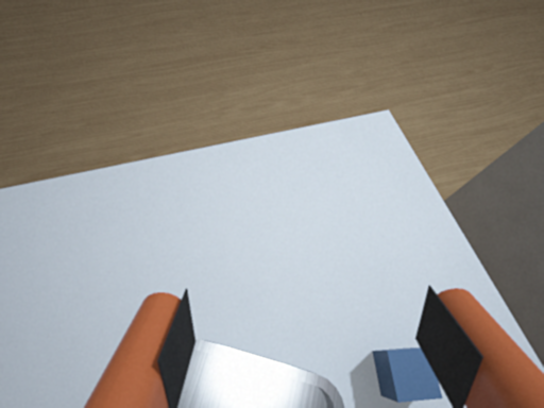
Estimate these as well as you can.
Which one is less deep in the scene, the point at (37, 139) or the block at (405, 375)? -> block at (405, 375)
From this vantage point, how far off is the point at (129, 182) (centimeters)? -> 23.3
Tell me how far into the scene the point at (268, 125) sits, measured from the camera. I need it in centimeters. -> 110.0
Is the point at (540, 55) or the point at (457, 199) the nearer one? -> point at (457, 199)
